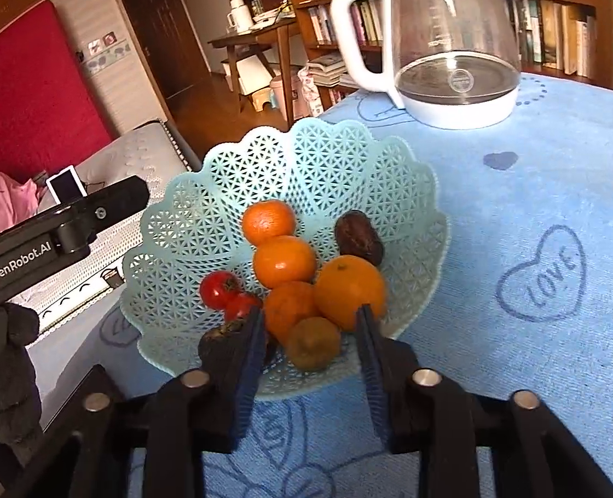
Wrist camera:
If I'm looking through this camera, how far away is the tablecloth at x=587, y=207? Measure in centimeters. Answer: 18.9 cm
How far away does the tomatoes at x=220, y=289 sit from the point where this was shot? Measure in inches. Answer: 8.6 in
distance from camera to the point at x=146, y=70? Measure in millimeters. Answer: 2943 mm
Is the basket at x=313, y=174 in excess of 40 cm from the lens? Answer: no
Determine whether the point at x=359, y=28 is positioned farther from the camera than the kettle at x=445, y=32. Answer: yes
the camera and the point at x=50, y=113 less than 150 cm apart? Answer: no
